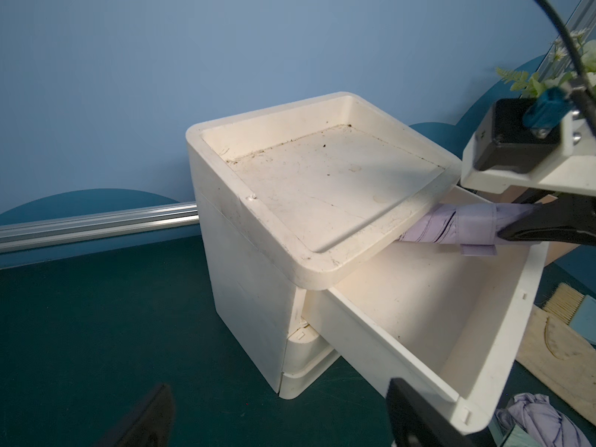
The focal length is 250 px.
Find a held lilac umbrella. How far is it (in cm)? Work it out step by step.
Position in the image: (468, 224)
Endpoints: (466, 205), (466, 251)
Size in the image = 251 - 205 = 46 px
Physical size ~ 4.2 cm
Distance from the camera = focal length * physical size / size in the image = 250 * 4.2 / 46 = 22.8 cm
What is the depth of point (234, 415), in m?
0.323
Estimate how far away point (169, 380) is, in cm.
34.5
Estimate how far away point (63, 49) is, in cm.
32.1
